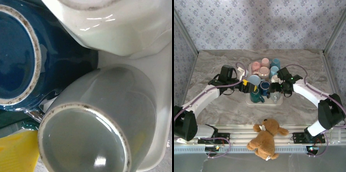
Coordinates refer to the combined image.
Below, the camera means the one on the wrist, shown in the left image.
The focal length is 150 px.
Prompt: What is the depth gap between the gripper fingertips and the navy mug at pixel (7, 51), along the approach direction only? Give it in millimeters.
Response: ~34 millimetres

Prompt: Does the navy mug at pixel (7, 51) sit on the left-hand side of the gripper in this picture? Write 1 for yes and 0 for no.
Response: 1

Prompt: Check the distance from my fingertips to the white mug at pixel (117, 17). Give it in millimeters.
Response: ~70 millimetres

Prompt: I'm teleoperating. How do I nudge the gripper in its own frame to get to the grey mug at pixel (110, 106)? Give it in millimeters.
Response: 1 millimetre to the right, 27 millimetres up and 6 millimetres back

